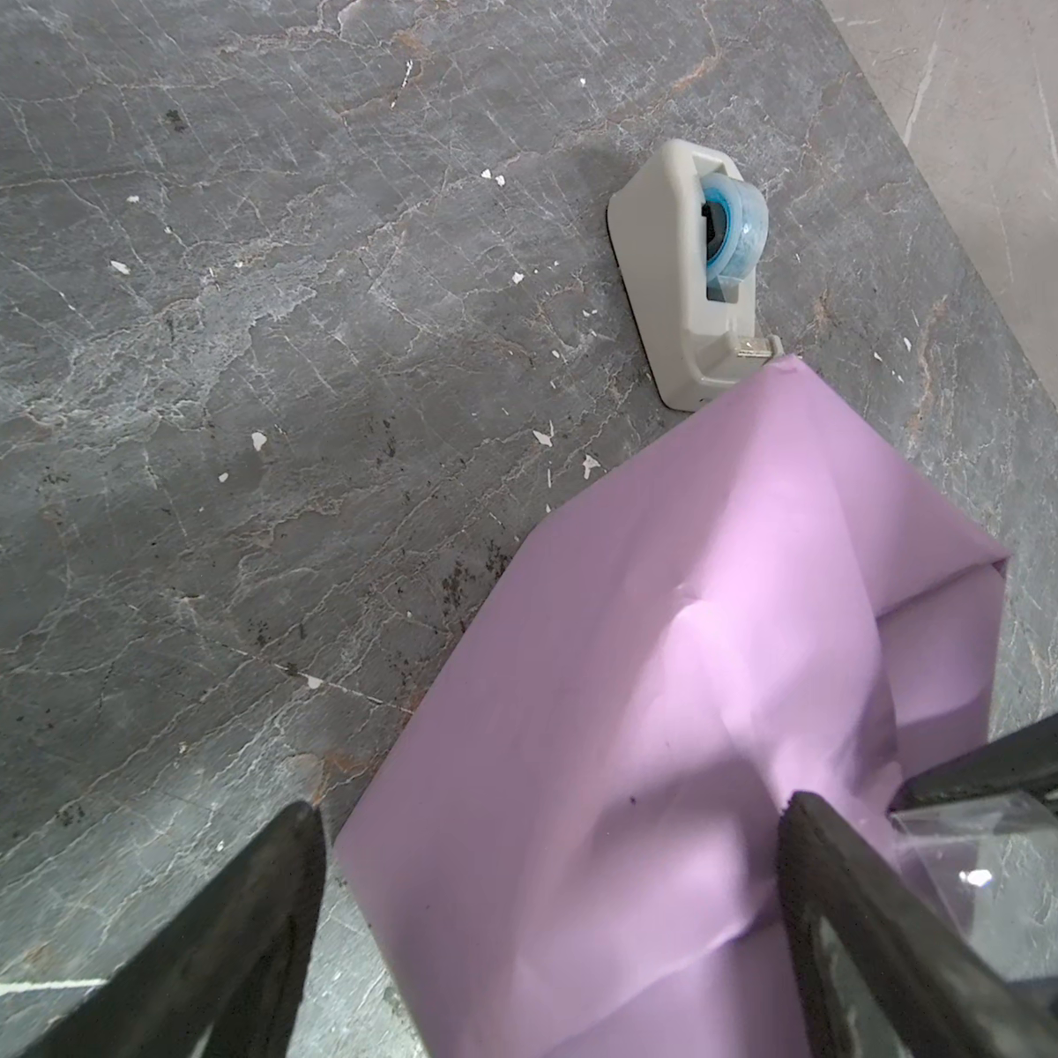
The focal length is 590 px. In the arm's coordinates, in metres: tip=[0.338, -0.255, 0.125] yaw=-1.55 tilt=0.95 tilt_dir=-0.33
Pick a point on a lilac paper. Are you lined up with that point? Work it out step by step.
Lilac paper: at (732, 637)
Where the gripper would land if lowered straight down: (546, 843)
Offset right in the picture ≈ 0.026 m
Offset up in the picture ≈ 0.029 m
Picture right, in the arm's axes = (cos(yaw), sin(yaw)) = (cos(-1.55), sin(-1.55)) = (0.021, -1.000)
Picture up, in the arm's axes = (-sin(yaw), cos(yaw)) = (1.000, 0.021)
Move = offset right · picture right + offset up · picture up = 0.026 · (0.021, -1.000) + 0.029 · (1.000, 0.021) = (0.030, -0.025) m
Goal = tip + move = (0.338, -0.255) + (0.030, -0.025) = (0.368, -0.280) m
Distance to move = √(0.030² + (-0.025)²) = 0.039 m
Lined up (within 0.02 m)? 0.039 ≥ 0.02, so no
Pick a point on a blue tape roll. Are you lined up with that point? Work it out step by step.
Blue tape roll: at (732, 196)
Where the gripper would land if lowered straight down: (546, 843)
Offset right in the picture ≈ 0.118 m
Offset up in the picture ≈ 0.239 m
Picture right, in the arm's axes = (cos(yaw), sin(yaw)) = (cos(-1.55), sin(-1.55)) = (0.021, -1.000)
Picture up, in the arm's axes = (-sin(yaw), cos(yaw)) = (1.000, 0.021)
Move = offset right · picture right + offset up · picture up = 0.118 · (0.021, -1.000) + 0.239 · (1.000, 0.021) = (0.241, -0.113) m
Goal = tip + move = (0.338, -0.255) + (0.241, -0.113) = (0.579, -0.368) m
Distance to move = √(0.241² + (-0.113)²) = 0.266 m
Lined up (within 0.02 m)? 0.266 ≥ 0.02, so no
